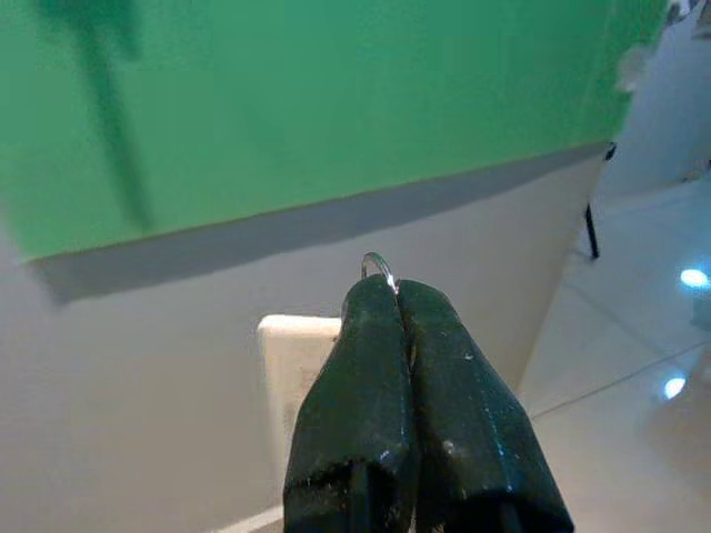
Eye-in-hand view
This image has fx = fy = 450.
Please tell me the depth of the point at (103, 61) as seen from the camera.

It's roughly 26.8 cm from the lens.

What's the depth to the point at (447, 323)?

Roughly 7.6 cm from the viewpoint.

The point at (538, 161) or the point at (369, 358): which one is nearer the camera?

I'd say the point at (369, 358).

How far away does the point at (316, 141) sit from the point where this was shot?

I'd say 35.9 cm.

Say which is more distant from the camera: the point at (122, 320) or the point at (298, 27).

The point at (122, 320) is the farther one.

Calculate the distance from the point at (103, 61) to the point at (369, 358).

roughly 28.7 cm

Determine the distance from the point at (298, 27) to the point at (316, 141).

Somewhere around 8.3 cm.

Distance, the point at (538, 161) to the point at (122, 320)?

I'd say 43.8 cm.

